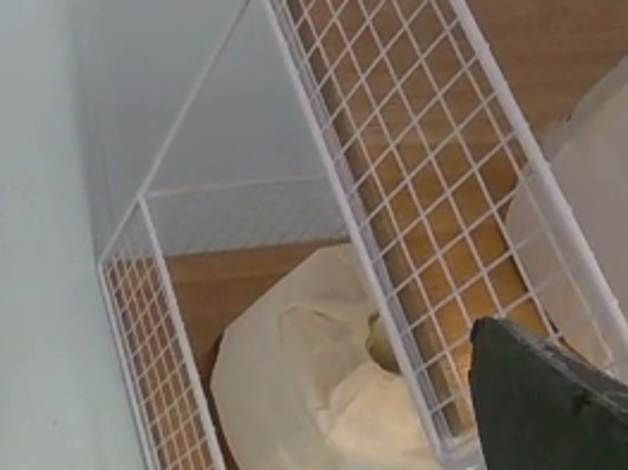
[request] Which is closest to the camera between point (564, 46) and point (165, 213)? Answer in JSON.
[reply] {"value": "point (564, 46)"}
[request] Estimate the camera's range to point (290, 163). Report lengths in inches. Round it. Answer in JSON.
[reply] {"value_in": 25}
[request] Point (290, 163) to point (564, 46), how far, in inches? Round it. Answer in JSON.
[reply] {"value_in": 11}
[request] Work out how far point (32, 394) is from the camera's viewpoint. Report lengths in inches. Round it. Answer in JSON.
[reply] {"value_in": 19}
